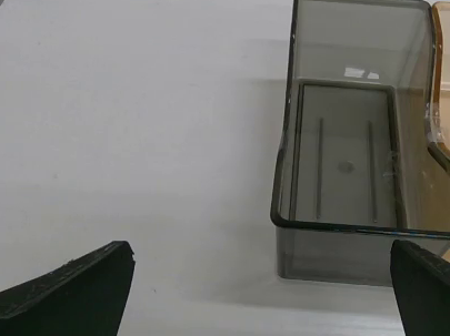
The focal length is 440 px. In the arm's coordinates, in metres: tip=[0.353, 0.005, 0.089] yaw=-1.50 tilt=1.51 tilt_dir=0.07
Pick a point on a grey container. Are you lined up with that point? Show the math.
Grey container: pixel (362, 179)
Where the gripper would land if lowered vertically: (261, 328)
Gap right in the picture ≈ 0.060 m
Gap up in the picture ≈ 0.089 m
Picture right, in the arm's axes = (cos(yaw), sin(yaw)) = (cos(-1.50), sin(-1.50)) = (0.071, -0.997)
Picture up, in the arm's axes = (-sin(yaw), cos(yaw)) = (0.997, 0.071)
Move = gap right × picture right + gap up × picture up = 0.060 × (0.071, -0.997) + 0.089 × (0.997, 0.071) = (0.093, -0.054) m
New position = tip + move = (0.353, 0.005) + (0.093, -0.054) = (0.446, -0.049) m
Distance to move = √(0.093² + (-0.054)²) = 0.108 m
Lined up (within 0.02 m)? 0.108 ≥ 0.02, so no
